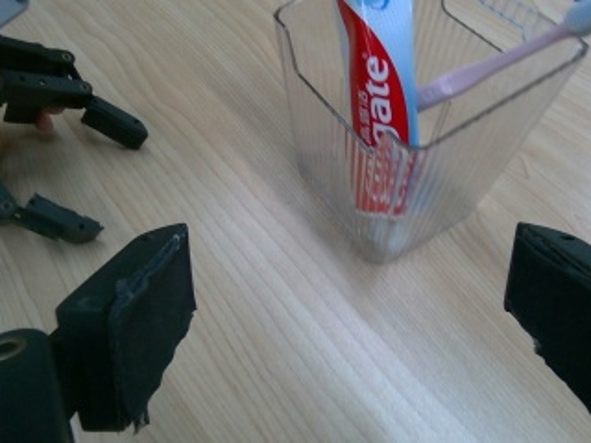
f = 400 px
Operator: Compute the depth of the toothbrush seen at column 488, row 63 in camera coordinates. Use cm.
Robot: 18.2 centimeters
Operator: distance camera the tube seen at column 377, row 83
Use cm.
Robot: 18.5 centimeters
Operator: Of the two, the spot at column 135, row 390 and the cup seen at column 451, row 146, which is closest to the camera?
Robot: the spot at column 135, row 390
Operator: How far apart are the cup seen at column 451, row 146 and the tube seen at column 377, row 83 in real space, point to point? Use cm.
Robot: 5.2 centimeters
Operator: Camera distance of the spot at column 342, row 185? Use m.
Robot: 0.220 meters
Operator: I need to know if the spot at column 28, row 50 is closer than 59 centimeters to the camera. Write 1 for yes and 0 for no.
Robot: 1
